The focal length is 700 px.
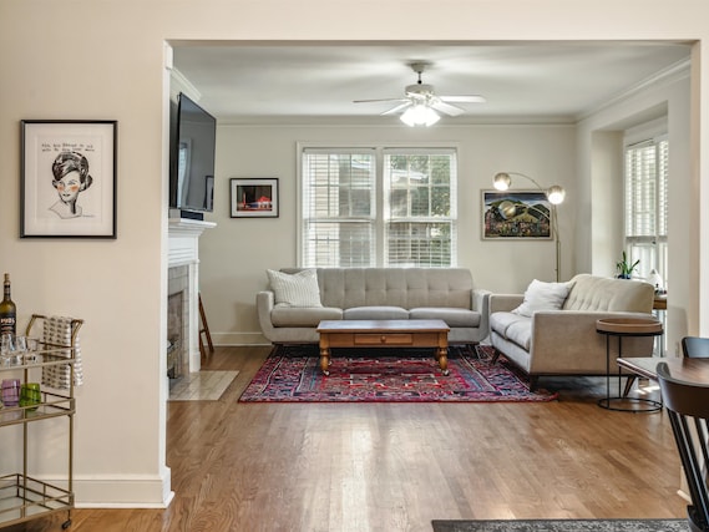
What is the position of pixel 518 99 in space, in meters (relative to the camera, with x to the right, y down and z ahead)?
(1.62, -1.65, 6.87)

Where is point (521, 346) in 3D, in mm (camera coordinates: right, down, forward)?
(1347, 653, 5620)

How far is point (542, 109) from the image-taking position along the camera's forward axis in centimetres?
741

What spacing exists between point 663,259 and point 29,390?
5.48 meters

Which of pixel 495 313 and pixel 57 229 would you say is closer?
pixel 57 229

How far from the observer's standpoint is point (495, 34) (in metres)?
3.17

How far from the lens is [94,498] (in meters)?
3.18

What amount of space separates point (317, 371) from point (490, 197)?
3052 millimetres

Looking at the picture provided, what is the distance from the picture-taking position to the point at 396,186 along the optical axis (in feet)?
26.3

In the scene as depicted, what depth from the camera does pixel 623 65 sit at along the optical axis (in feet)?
18.0

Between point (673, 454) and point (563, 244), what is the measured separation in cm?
435

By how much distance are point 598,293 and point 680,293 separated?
0.64m

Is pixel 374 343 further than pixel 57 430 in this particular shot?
Yes

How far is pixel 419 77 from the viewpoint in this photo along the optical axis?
573 cm

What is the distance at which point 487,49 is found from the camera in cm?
503

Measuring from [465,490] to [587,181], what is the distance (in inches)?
199

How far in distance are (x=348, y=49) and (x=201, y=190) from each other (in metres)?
1.65

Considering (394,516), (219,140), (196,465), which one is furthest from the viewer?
(219,140)

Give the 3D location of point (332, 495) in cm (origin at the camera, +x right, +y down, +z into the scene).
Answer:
(-10, 107, 327)

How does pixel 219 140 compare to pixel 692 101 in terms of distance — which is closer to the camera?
pixel 692 101

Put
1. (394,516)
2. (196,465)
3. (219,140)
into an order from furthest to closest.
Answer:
(219,140), (196,465), (394,516)

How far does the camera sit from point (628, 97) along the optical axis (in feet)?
21.2

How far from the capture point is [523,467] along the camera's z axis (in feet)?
12.0
